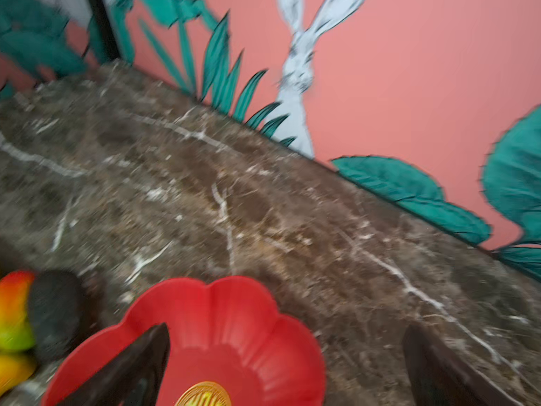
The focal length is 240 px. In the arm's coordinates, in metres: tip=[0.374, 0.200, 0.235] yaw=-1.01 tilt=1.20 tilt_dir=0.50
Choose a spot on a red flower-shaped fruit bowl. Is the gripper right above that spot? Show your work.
Red flower-shaped fruit bowl: at (228, 313)
Spot straight below the gripper: (249, 392)
Gap right in the image ≈ -0.032 m
Gap up in the image ≈ 0.069 m
Image right, in the arm's axes = (cos(yaw), sin(yaw)) = (cos(-1.01), sin(-1.01)) = (0.532, -0.847)
Image up, in the arm's axes = (-sin(yaw), cos(yaw)) = (0.847, 0.532)
Move = gap right · image right + gap up · image up = -0.032 · (0.532, -0.847) + 0.069 · (0.847, 0.532) = (0.041, 0.064) m
New position = tip + move = (0.374, 0.200) + (0.041, 0.064) = (0.415, 0.264) m
Distance to move = √(0.041² + 0.064²) = 0.076 m
Lined up (within 0.02 m)? 0.076 ≥ 0.02, so no
